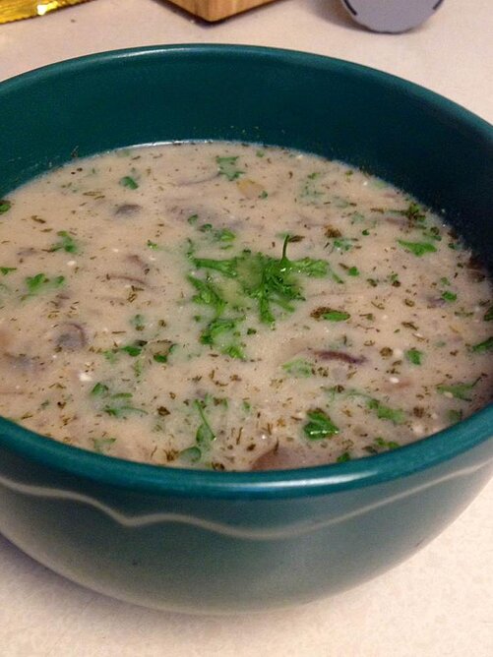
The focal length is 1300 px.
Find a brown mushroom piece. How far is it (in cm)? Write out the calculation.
Pixel: (283, 459)
Edges: (252, 463), (316, 457)
Span in the image = sqrt((316 - 252)^2 + (463 - 457)^2) = 64 px
Real span: about 1.8 cm
Depth = focal length * real span / span in the image = 1300 * 1.8 / 64 = 36.6 cm
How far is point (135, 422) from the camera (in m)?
0.372
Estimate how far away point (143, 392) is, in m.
0.382
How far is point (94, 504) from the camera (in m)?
0.297
